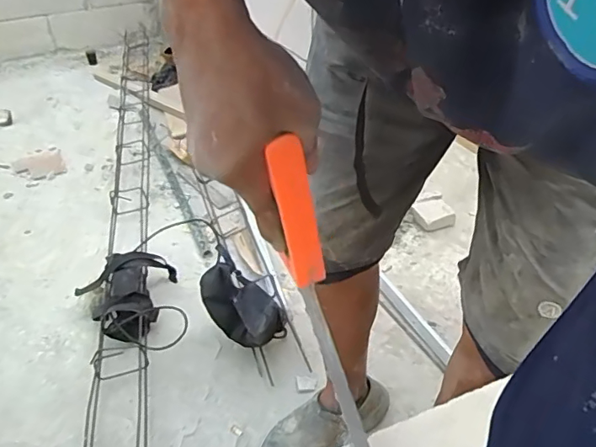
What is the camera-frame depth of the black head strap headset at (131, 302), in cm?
119.6
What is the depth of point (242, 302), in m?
1.02
